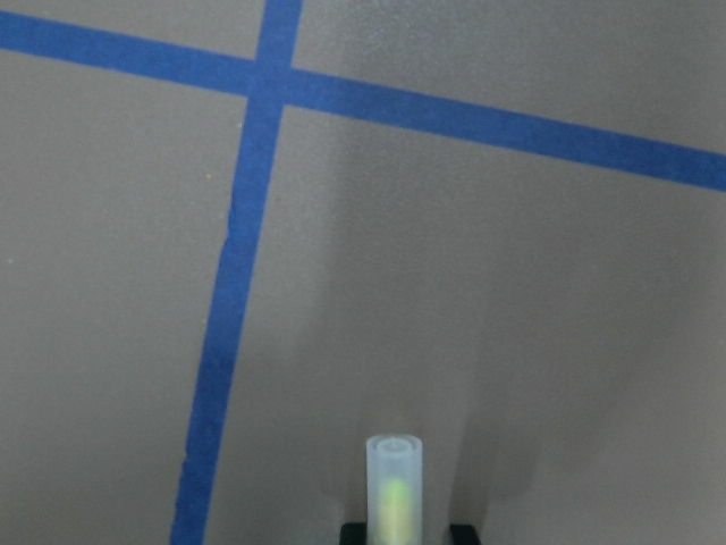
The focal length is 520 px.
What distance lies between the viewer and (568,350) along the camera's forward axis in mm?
154

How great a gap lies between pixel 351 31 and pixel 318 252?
6.2cm

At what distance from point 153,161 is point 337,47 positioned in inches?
2.41

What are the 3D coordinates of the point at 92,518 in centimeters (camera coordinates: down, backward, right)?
(7.5, -15.9, -8.2)

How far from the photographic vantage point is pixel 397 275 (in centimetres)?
15.2

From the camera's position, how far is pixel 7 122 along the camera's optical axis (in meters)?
0.148

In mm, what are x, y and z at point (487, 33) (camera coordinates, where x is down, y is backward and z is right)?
(-66, -146, 35)

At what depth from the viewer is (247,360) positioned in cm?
15.4

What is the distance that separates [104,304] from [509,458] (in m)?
0.128

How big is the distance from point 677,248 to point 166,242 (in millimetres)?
148

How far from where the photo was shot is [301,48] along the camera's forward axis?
14.6 centimetres

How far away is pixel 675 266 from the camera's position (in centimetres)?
15.2

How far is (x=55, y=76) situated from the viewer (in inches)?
5.78

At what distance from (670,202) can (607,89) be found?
0.037 metres

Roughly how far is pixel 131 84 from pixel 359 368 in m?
0.104

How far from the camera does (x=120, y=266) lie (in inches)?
5.97

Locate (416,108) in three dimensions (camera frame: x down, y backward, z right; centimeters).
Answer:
(-4.6, -14.7, 1.5)

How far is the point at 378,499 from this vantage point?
0.146m
